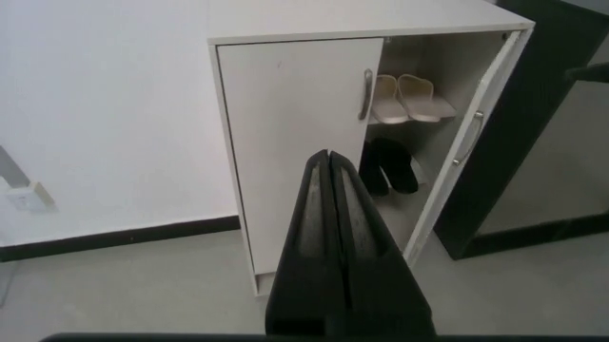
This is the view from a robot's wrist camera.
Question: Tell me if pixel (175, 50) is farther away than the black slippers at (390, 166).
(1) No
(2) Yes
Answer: 1

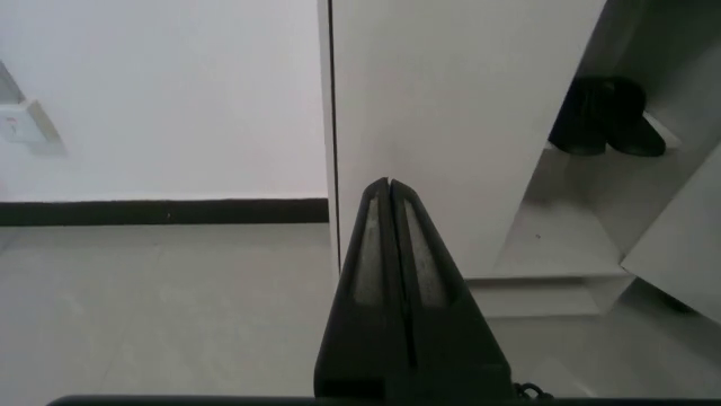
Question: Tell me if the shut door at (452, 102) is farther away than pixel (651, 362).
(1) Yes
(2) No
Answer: 2

